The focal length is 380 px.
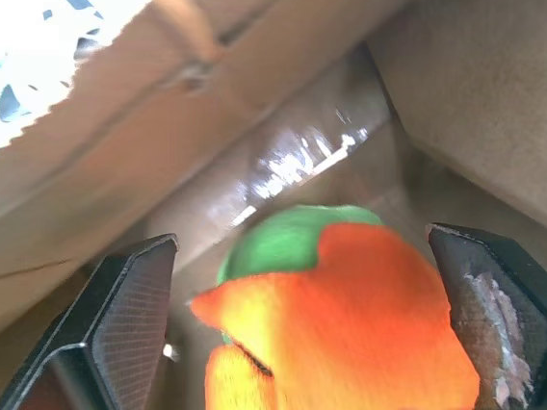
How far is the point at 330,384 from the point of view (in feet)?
0.345

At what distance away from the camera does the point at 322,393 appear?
0.342 feet

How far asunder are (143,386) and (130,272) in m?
0.024

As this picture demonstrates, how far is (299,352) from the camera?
4.35 inches

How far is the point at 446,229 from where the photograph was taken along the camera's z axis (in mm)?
99

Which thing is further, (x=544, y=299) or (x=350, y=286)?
(x=350, y=286)

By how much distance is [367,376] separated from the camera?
0.106m

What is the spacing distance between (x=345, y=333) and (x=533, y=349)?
0.179 ft

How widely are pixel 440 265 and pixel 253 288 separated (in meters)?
0.058

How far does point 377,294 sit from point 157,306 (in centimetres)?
7.0

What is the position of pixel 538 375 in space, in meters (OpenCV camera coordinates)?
(0.046, 0.030, 0.065)

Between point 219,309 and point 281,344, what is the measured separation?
28mm

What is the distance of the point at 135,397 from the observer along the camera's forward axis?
0.074 m

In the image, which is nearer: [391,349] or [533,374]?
[533,374]

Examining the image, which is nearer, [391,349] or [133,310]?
[133,310]

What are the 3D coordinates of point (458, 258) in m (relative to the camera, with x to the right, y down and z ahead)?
(0.045, 0.013, 0.091)

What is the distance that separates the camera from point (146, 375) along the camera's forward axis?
80 mm

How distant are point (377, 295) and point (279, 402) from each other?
0.044 metres

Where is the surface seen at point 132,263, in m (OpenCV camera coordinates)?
(-0.030, 0.013, 0.081)

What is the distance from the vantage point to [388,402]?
10.2 cm

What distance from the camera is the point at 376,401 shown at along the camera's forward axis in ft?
0.332
